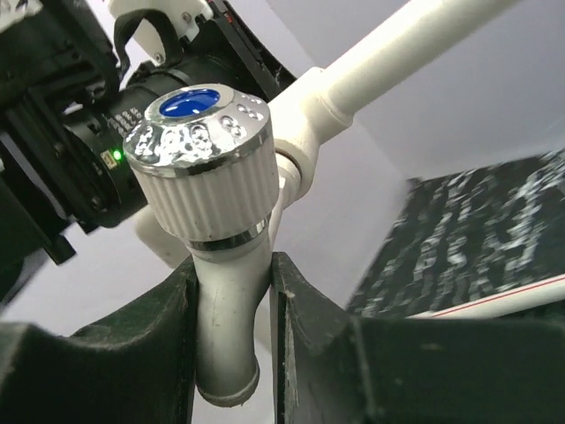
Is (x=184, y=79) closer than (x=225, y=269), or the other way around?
(x=225, y=269)

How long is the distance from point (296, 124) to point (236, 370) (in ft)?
0.352

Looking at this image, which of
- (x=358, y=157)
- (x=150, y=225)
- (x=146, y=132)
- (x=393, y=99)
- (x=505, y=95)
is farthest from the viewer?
(x=358, y=157)

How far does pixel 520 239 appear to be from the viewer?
0.554 meters

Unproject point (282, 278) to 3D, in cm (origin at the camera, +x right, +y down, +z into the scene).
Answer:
(0.0, 1.9, 11.0)

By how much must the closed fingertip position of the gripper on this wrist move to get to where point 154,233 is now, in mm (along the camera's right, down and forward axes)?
(-69, -4, 107)

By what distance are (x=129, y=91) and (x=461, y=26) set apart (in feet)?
0.482

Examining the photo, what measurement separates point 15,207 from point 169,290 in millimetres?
95

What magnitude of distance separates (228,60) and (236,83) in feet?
0.048

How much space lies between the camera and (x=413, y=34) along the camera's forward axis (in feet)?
0.513

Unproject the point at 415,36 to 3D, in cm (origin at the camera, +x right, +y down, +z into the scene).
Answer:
(5.3, -7.0, 15.6)

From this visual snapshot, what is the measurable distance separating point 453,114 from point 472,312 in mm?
394

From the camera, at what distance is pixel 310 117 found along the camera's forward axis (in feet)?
0.581

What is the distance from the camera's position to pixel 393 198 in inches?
35.30

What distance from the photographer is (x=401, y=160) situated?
2.875 ft

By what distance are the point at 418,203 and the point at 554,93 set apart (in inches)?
11.33

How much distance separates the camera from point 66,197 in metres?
0.165

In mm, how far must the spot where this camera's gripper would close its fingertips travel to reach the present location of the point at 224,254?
44

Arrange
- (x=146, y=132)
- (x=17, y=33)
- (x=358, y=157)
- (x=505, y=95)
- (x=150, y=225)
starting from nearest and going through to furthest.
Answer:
1. (x=146, y=132)
2. (x=17, y=33)
3. (x=150, y=225)
4. (x=505, y=95)
5. (x=358, y=157)

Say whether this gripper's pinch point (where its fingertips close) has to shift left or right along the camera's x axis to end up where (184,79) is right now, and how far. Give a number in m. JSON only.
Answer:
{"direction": "left", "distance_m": 0.034}

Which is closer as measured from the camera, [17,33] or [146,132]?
[146,132]

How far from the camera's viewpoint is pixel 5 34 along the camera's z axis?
14.6 centimetres

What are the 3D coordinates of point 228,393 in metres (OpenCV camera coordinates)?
(-0.016, 0.052, 0.108)

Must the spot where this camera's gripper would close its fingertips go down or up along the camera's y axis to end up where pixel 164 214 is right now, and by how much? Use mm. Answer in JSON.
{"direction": "up", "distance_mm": 19}

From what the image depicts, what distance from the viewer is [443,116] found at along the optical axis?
2.411 feet

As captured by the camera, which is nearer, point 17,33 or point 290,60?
point 17,33

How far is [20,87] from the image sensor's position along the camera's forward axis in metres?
0.151
